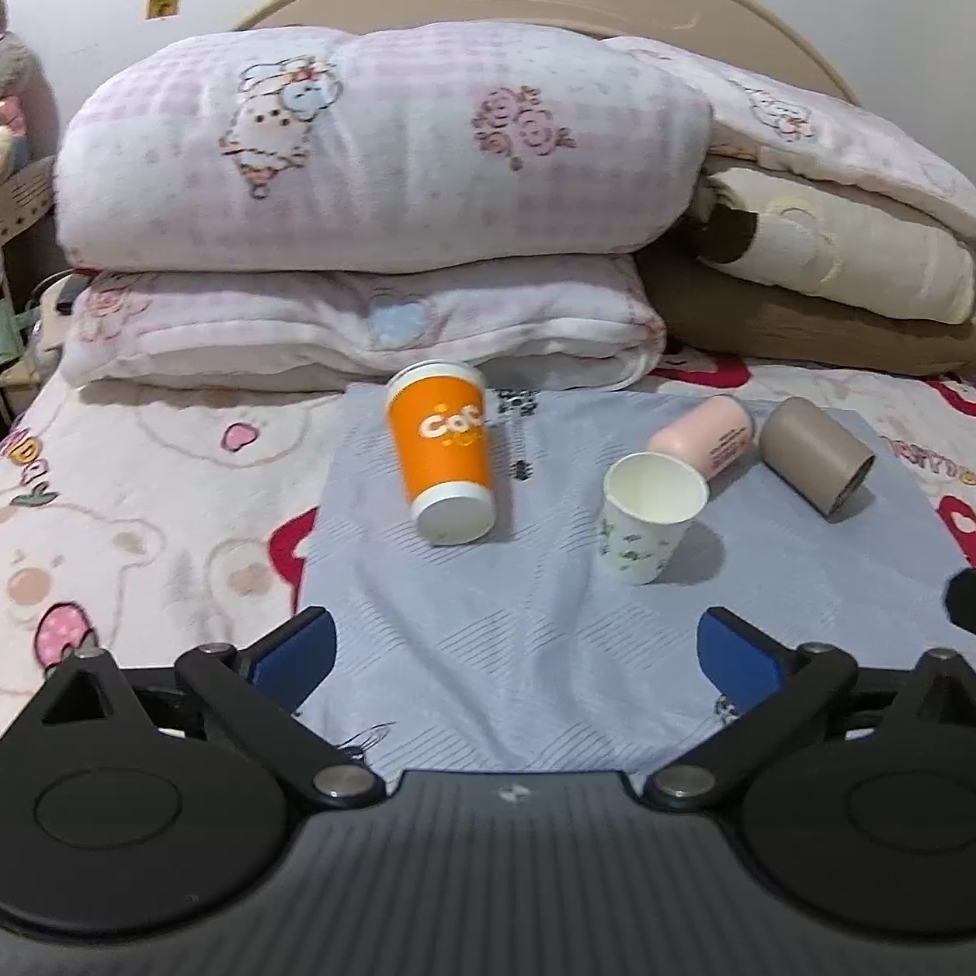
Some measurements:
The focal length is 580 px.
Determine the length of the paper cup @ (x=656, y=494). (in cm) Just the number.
9.4
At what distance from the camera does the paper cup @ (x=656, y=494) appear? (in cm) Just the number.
41.2
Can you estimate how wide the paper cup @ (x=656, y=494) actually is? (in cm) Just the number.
6.3
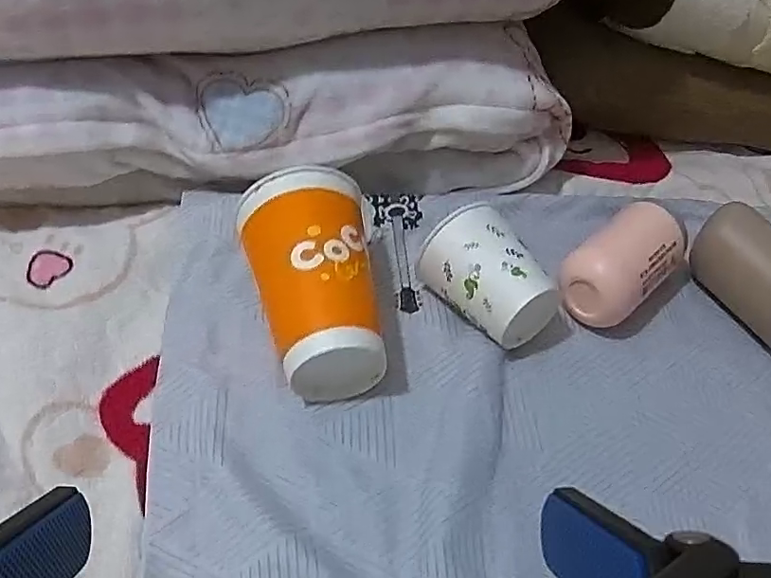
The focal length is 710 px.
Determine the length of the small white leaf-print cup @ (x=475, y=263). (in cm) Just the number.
9.7
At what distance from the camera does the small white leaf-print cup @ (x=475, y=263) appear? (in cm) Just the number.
44.2
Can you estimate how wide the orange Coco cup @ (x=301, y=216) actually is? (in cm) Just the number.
6.9
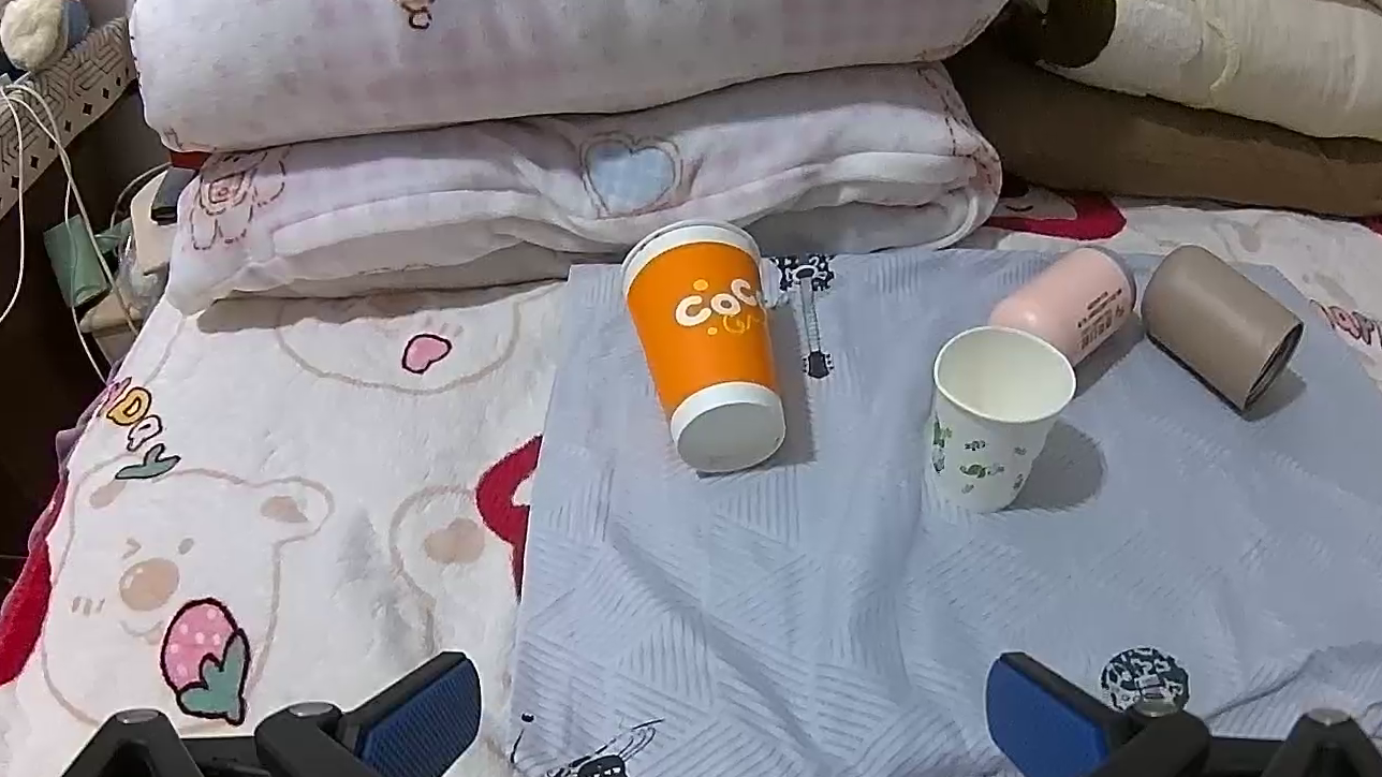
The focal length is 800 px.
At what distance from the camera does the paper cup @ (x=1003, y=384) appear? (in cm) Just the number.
39.7
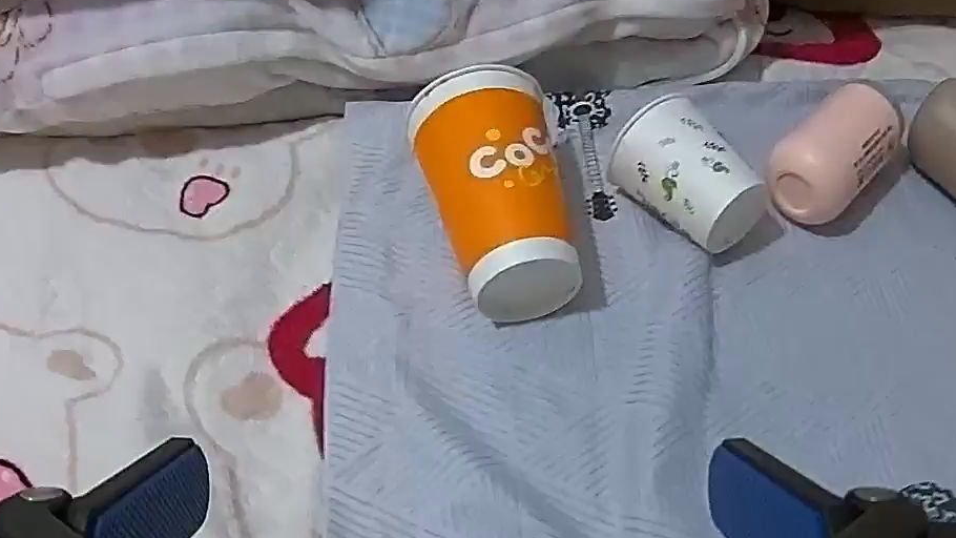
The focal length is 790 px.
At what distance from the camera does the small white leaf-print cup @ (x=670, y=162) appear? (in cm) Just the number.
43.8
